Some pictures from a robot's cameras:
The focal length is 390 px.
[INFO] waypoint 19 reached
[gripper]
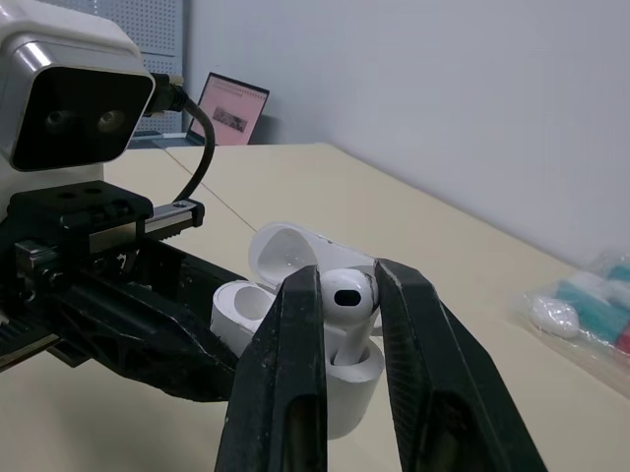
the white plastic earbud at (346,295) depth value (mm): 93
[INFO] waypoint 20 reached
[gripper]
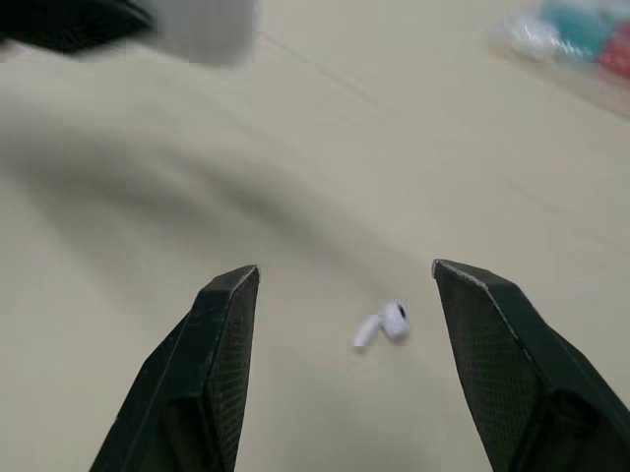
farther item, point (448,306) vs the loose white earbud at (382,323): loose white earbud at (382,323)
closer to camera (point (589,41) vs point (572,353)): point (572,353)
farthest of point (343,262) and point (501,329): point (343,262)
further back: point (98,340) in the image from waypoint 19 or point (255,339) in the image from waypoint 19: point (98,340) in the image from waypoint 19
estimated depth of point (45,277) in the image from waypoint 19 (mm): 113
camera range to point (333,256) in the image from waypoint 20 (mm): 212
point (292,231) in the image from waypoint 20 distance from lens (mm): 222
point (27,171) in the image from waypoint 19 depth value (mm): 115
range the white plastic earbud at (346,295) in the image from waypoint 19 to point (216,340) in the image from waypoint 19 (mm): 36
